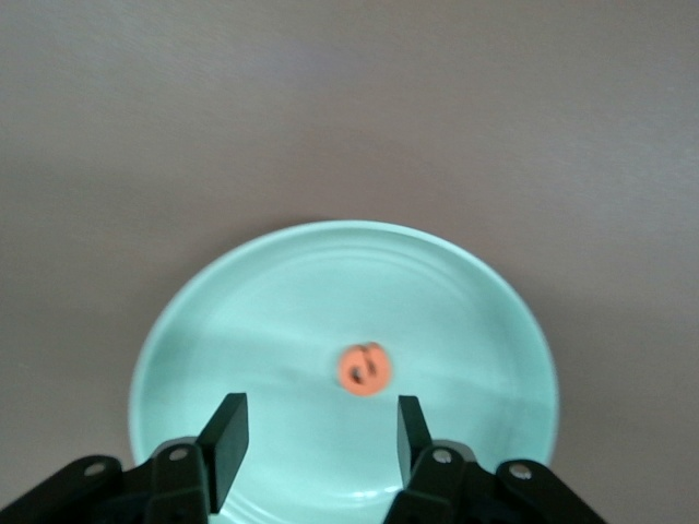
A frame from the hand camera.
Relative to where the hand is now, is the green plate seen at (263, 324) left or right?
left

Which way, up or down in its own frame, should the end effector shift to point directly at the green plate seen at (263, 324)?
up

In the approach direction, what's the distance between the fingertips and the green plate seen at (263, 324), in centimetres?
4.4 cm

